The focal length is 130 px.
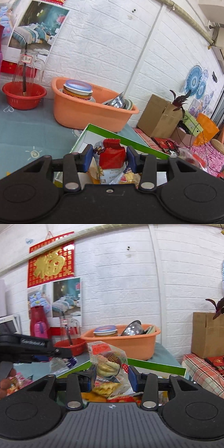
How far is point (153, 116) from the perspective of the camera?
76.5 centimetres

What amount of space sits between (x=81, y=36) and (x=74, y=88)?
0.255 metres

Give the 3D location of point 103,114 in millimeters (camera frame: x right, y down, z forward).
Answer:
(-26, 9, 395)

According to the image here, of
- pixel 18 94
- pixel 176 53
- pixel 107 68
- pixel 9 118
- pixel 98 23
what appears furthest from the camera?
pixel 176 53

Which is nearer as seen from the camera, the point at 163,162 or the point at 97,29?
the point at 163,162

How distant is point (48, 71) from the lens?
484mm

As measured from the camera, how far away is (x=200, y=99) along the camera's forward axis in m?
1.158

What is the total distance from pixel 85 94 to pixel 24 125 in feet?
0.725

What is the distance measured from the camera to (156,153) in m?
0.347

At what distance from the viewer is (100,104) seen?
0.361m

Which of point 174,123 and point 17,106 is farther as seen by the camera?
point 174,123

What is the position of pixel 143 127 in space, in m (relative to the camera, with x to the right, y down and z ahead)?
(0.207, 0.100, 0.820)

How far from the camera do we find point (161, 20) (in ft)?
1.835

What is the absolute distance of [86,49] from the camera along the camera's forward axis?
0.512 m

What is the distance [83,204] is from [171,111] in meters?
0.786

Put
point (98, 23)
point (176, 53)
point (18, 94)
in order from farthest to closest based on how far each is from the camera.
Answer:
1. point (176, 53)
2. point (98, 23)
3. point (18, 94)

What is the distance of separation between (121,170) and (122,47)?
0.588m

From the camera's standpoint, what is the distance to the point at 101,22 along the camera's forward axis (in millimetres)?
472

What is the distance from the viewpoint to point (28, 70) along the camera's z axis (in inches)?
14.75

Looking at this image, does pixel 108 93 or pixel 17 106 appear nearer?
pixel 17 106

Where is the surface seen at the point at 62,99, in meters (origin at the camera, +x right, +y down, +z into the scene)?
(-0.141, -0.037, 0.344)

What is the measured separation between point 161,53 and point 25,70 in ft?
2.332

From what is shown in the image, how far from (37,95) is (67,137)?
24.5 centimetres
